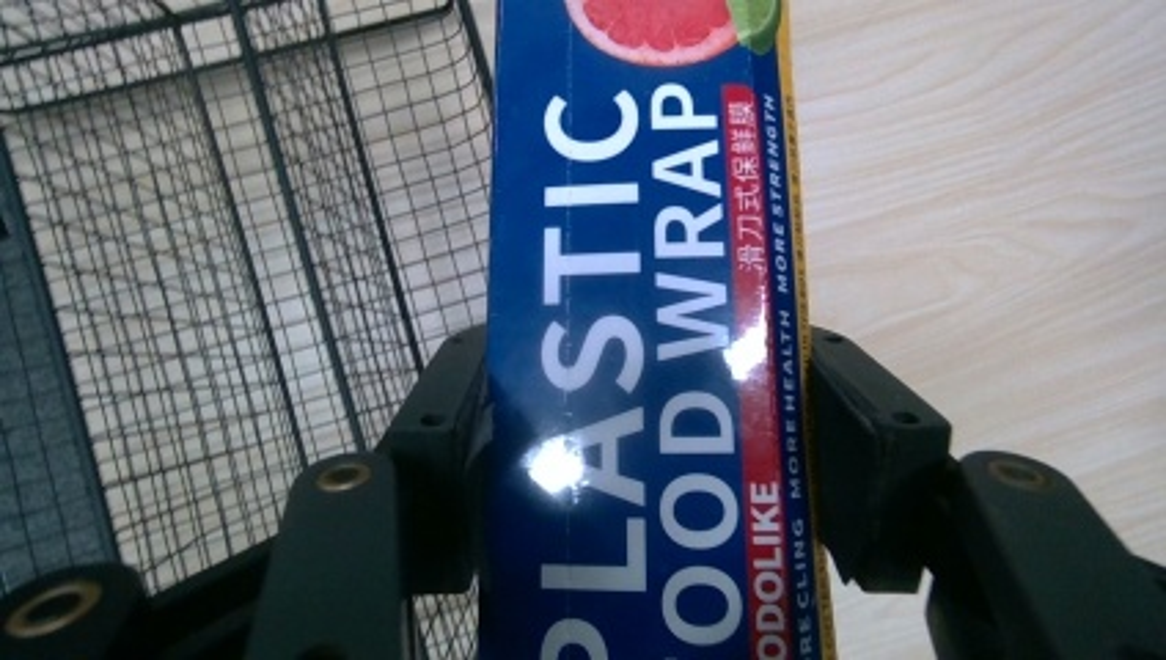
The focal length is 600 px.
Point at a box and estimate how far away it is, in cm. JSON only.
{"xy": [653, 556], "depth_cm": 7.6}
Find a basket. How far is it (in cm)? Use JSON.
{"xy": [246, 155], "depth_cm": 32.4}
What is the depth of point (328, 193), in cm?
32.4
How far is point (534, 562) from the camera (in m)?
0.08
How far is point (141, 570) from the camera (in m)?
0.32
